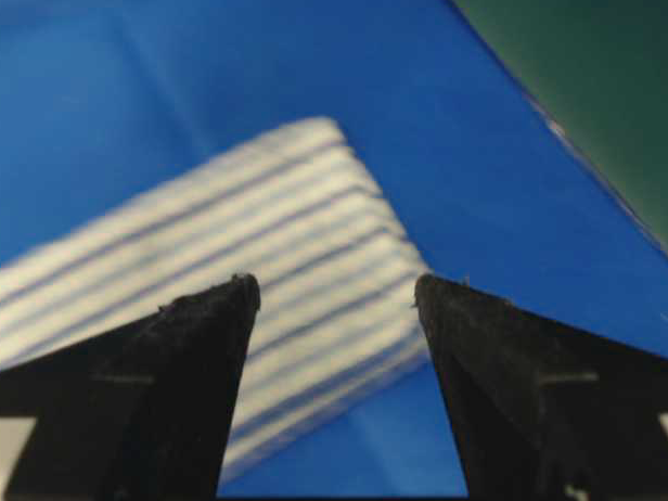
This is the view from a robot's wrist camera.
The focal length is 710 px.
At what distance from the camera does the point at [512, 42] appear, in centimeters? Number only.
38.3
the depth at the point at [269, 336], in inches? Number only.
12.5
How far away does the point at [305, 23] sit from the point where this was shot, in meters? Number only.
0.391
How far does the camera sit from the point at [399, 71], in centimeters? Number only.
37.7
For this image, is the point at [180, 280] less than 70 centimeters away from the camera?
yes
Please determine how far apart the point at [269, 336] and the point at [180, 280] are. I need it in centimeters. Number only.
5.2
